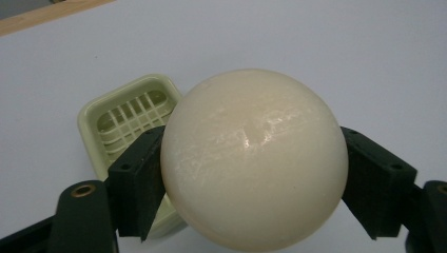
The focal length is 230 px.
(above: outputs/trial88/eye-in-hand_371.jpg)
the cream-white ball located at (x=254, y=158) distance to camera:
67 millimetres.
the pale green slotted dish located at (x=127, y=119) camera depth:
202 millimetres.
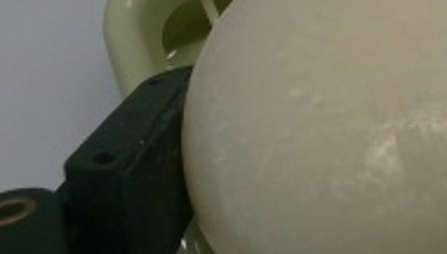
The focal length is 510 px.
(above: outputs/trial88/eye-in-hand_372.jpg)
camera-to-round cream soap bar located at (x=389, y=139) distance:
64 millimetres.
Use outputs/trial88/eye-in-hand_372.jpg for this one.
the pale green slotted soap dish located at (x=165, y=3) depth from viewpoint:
129 millimetres.
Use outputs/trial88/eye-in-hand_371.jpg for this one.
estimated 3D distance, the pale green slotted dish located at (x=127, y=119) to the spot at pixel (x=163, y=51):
100 millimetres.
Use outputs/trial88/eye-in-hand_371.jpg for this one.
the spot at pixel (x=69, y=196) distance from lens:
62 millimetres.
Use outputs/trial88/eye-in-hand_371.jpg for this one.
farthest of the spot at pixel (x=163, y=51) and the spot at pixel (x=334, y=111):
The spot at pixel (x=163, y=51).
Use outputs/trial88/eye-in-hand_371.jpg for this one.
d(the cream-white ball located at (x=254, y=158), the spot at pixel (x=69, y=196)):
52 millimetres.
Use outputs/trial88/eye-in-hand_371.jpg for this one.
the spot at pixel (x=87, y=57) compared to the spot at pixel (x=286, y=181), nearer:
The spot at pixel (x=286, y=181).
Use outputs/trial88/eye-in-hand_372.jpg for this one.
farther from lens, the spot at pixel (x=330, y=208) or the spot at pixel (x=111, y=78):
The spot at pixel (x=111, y=78).
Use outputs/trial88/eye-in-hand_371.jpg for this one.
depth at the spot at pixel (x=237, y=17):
290 millimetres.
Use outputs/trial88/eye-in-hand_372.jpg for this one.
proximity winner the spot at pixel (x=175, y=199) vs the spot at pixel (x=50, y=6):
The spot at pixel (x=175, y=199).
